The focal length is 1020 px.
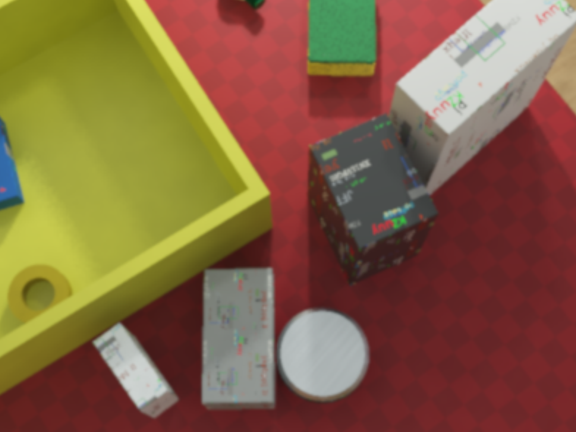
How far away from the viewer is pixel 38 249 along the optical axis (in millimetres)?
999

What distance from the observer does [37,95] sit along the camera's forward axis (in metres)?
1.041

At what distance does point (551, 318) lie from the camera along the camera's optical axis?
3.217 feet

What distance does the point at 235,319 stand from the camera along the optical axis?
91.3 centimetres

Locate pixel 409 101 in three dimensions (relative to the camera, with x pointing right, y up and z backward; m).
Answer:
(0.099, 0.093, -0.828)

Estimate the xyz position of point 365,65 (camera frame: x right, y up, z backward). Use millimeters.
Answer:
(78, 152, -1019)

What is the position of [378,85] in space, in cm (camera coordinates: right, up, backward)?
(9.4, 13.4, -104.4)

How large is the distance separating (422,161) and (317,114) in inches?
6.53

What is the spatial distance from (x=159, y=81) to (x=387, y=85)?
23.5 centimetres

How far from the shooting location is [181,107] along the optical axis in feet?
3.389

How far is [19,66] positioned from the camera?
3.443 feet

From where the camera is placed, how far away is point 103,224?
1005mm

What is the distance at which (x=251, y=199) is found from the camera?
889 mm

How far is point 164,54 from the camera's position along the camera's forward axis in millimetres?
925

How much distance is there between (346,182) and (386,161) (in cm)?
3.8
